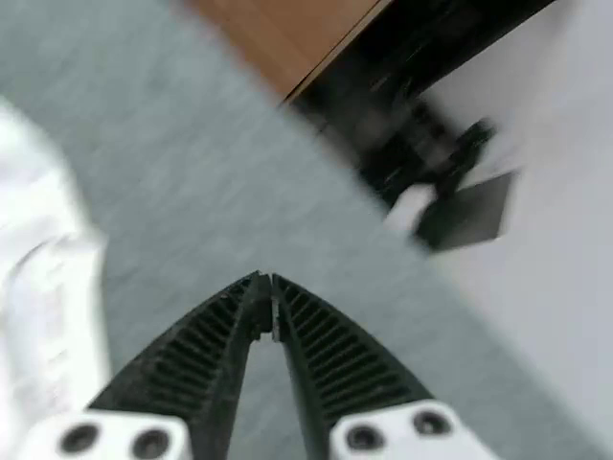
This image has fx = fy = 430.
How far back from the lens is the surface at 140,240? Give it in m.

0.277

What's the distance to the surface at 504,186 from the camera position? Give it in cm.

111.9

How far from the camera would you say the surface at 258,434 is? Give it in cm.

27.6

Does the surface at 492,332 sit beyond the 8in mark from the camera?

yes

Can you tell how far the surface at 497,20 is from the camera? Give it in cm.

109.3

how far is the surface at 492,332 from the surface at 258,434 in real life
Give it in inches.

9.6

